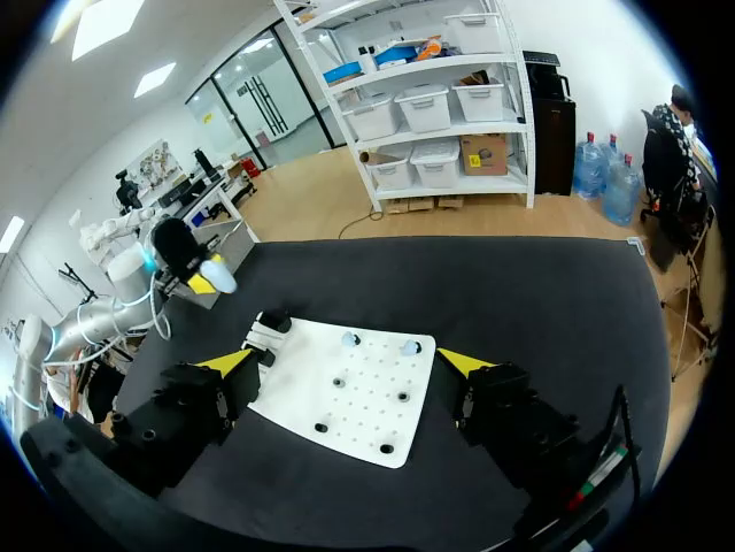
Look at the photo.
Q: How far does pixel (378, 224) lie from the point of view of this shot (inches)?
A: 69 in
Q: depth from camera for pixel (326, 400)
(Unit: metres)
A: 0.26 m
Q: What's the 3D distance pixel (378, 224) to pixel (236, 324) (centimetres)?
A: 147 cm
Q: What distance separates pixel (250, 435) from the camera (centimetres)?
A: 26 cm
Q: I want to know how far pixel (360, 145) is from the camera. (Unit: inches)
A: 56 in
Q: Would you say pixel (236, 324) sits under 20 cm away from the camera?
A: no
